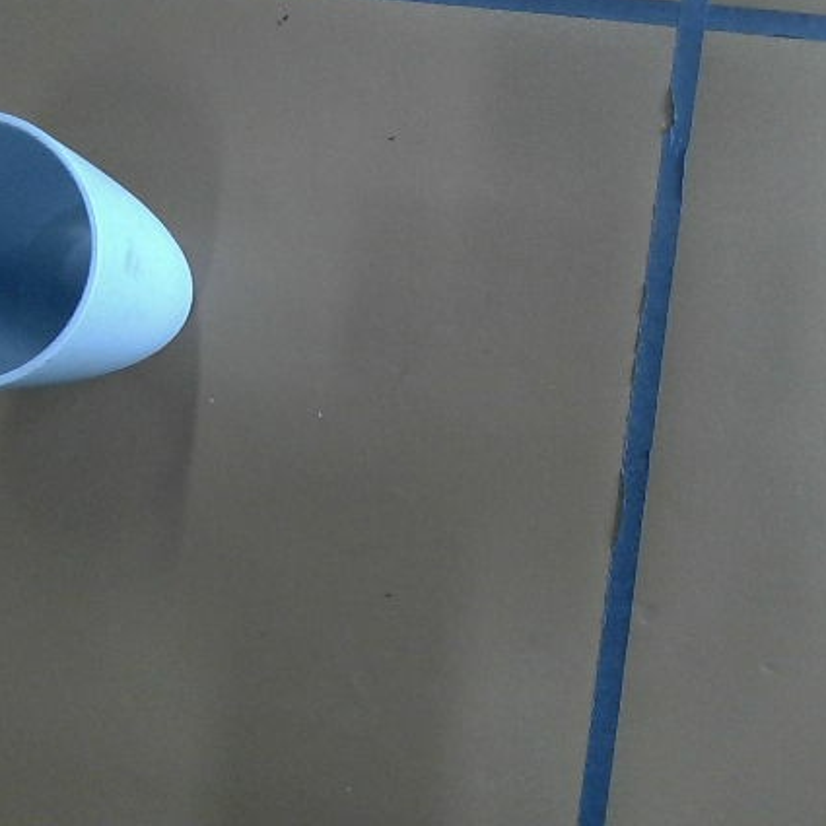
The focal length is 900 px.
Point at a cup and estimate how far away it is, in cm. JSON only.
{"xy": [2, 267], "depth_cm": 32.8}
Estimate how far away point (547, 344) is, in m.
0.344
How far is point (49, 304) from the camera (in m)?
0.349
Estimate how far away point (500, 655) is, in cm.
34.0
